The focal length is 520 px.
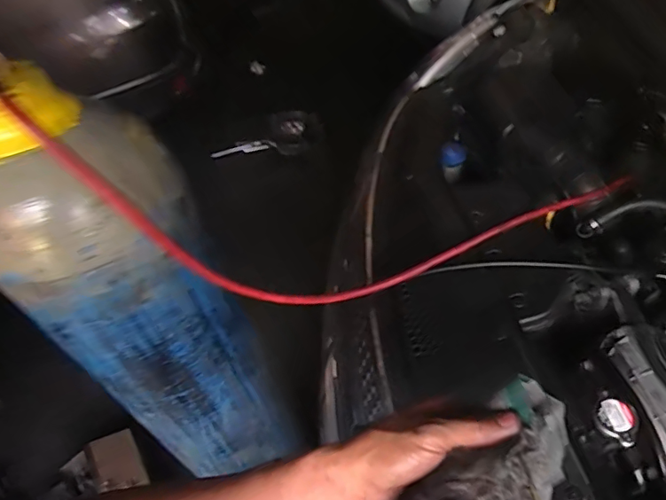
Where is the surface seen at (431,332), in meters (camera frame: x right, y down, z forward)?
(0.133, 0.110, 0.689)

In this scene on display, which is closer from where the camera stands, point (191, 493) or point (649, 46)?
point (191, 493)

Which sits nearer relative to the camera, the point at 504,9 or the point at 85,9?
the point at 504,9

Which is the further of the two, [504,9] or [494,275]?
[504,9]

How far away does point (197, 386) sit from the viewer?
2.224 feet

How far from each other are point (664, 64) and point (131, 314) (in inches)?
42.34

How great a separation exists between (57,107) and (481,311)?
52.2 cm

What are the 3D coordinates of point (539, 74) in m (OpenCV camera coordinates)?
(0.460, -0.390, 1.125)

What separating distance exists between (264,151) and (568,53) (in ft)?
4.813

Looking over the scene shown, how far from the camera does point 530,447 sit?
373 mm

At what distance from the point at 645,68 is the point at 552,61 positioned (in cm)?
18.3

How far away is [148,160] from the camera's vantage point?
20.35 inches

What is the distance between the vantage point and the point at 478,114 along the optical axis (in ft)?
3.693

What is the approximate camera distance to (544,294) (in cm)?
65.1

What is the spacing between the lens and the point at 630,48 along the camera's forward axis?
3.346 feet

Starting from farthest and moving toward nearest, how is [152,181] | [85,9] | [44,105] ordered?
1. [85,9]
2. [152,181]
3. [44,105]

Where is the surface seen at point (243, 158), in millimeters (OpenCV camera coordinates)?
(-387, -400, 2281)

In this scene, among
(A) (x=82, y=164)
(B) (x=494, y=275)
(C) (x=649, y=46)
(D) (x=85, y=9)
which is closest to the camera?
(A) (x=82, y=164)

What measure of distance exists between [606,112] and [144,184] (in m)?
0.856

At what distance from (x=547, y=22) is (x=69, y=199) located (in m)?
0.993

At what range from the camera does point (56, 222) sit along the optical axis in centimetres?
46.6

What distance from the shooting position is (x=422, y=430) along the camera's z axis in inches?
14.91

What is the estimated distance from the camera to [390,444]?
384 millimetres
